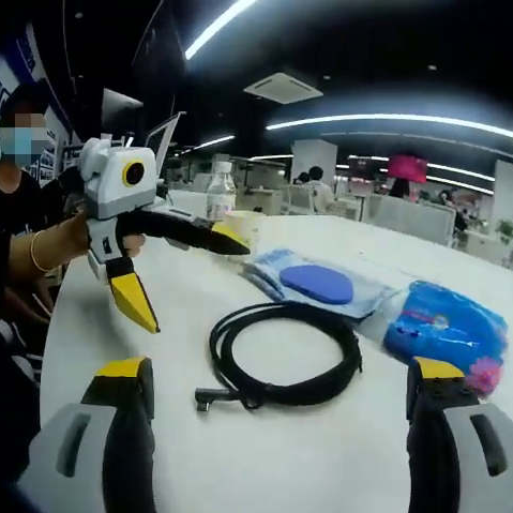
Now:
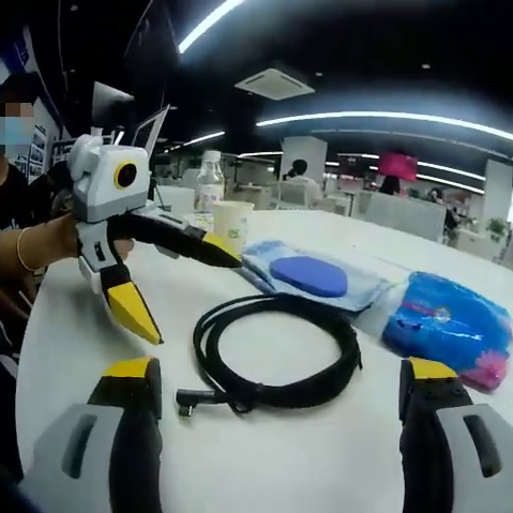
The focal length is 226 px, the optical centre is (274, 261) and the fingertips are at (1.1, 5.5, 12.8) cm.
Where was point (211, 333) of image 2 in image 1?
[226, 338]
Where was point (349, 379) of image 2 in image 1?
[349, 381]
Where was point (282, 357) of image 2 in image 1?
[291, 360]
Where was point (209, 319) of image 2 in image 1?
[224, 325]
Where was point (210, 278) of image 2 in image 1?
[224, 286]
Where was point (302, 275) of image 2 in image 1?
[310, 283]
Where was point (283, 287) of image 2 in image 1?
[292, 295]
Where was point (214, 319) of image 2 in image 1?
[229, 325]
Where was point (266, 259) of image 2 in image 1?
[276, 268]
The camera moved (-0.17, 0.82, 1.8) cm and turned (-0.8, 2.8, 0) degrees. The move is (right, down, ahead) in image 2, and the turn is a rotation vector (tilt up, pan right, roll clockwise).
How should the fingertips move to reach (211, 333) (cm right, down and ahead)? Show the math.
Same point in image 1: (226, 338)
Lens distortion: small
With the camera's turn undone = (226, 338) rotated by (0.8, -2.8, 0) degrees = (215, 335)
Disparity in x = 215 - 211 = 4 px, too small to triangulate
Estimated depth: about 17.6 cm
Right of the camera: about -5.2 cm
Down from the camera: about 6.0 cm
From the fingertips = (right, down, depth) - fingertips = (-5.2, 6.0, 17.6) - (1.1, 5.5, 12.8) = (-6.3, 0.5, 4.8) cm
Between the fingers? no
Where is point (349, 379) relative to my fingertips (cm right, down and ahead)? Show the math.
Same point in image 1: (349, 381)
Lens distortion: too large to triangulate
Estimated depth: about 13.9 cm
Right of the camera: about 5.4 cm
Down from the camera: about 8.5 cm
From the fingertips = (right, down, depth) - fingertips = (5.4, 8.5, 13.9) - (1.1, 5.5, 12.8) = (4.3, 3.0, 1.1) cm
Between the fingers? no
